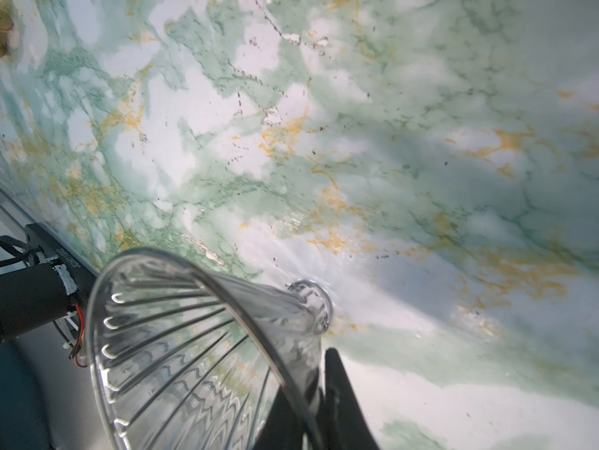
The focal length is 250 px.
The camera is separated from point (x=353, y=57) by 10.9 cm.
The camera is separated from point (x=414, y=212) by 11.0 cm.
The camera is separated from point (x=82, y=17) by 20.3 cm.
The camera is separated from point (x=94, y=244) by 28.0 cm.
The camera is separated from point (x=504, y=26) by 8.2 cm.
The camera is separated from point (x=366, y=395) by 14.5 cm.
